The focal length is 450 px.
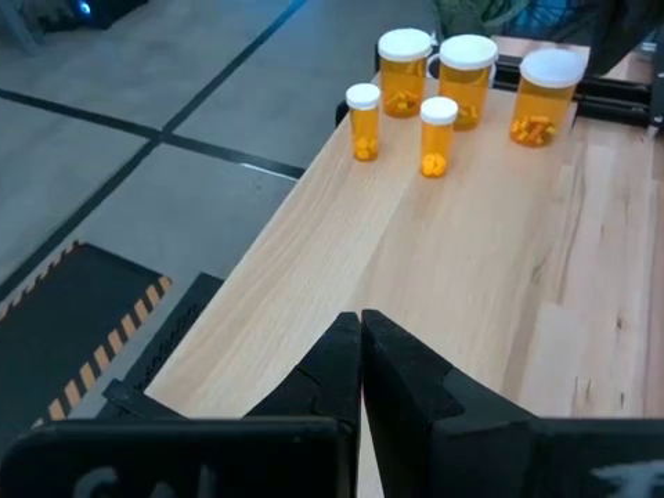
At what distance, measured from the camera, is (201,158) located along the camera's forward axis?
196.8cm

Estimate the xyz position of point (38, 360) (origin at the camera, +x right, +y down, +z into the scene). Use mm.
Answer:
(-948, 359, 1394)

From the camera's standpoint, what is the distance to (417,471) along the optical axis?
0.064 meters

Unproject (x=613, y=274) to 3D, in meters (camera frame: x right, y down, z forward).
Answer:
(0.293, 0.027, 0.474)

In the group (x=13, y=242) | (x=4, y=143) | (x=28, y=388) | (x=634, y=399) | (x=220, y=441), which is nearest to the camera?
(x=220, y=441)

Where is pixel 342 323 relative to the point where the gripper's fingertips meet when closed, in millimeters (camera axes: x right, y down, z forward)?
(-4, -4, -14)

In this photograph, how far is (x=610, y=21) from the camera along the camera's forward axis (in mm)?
313

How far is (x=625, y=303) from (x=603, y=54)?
0.825 ft

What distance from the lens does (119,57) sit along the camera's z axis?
2633mm

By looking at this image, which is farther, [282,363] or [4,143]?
[4,143]

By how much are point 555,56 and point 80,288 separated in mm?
1642

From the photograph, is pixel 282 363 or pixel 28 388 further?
pixel 28 388

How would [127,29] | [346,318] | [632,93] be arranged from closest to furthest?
[346,318], [632,93], [127,29]

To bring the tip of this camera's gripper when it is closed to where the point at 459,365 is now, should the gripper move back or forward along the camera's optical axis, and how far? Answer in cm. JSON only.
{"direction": "forward", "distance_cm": 16.1}

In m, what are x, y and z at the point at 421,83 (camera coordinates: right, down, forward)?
(0.080, -0.150, 0.410)

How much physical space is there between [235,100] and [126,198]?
759 millimetres

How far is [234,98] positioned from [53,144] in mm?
915

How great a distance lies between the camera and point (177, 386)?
275 mm

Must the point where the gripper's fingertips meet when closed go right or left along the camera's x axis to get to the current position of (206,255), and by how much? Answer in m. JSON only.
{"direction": "left", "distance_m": 0.462}

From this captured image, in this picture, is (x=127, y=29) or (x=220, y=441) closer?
(x=220, y=441)

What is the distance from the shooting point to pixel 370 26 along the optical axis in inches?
102.33

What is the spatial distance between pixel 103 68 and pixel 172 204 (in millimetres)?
1356

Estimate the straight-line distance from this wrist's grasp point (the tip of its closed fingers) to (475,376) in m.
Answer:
0.183

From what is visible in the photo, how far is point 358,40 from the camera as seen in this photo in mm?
2505

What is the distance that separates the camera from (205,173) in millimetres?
1897

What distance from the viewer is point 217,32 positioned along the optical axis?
2.715m

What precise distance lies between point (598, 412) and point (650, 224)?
0.245 meters
